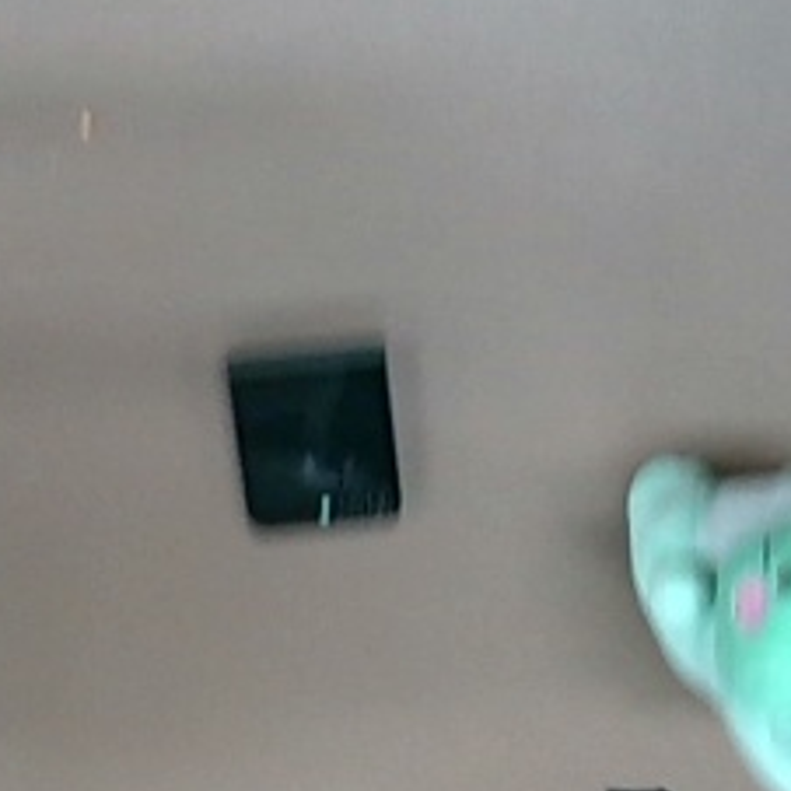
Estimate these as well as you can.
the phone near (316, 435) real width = 7cm
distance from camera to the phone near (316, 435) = 61cm
